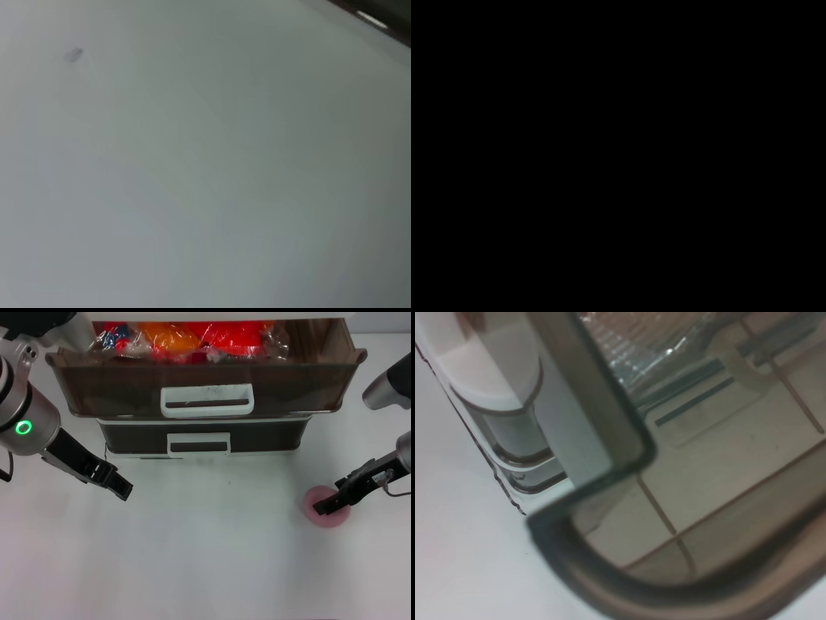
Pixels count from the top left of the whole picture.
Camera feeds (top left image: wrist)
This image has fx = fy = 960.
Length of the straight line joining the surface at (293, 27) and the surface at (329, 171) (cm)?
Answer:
Best guess: 4.2 cm.
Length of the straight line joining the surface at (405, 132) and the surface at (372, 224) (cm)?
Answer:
Best guess: 2.6 cm.
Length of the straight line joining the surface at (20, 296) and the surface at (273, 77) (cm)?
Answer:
Best guess: 9.1 cm.
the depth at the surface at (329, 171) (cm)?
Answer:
That's 25.6 cm.
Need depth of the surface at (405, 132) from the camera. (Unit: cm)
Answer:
Around 25.5 cm.
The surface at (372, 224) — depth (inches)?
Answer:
Close to 9.9 in.
